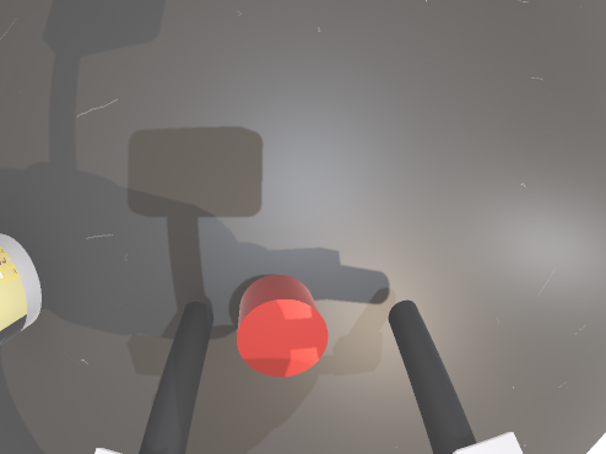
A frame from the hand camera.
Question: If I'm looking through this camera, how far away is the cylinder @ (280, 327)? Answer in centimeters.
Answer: 11.9

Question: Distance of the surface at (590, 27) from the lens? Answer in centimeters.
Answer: 16.5

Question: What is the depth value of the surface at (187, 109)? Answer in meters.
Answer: 0.131

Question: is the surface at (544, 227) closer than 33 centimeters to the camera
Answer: yes

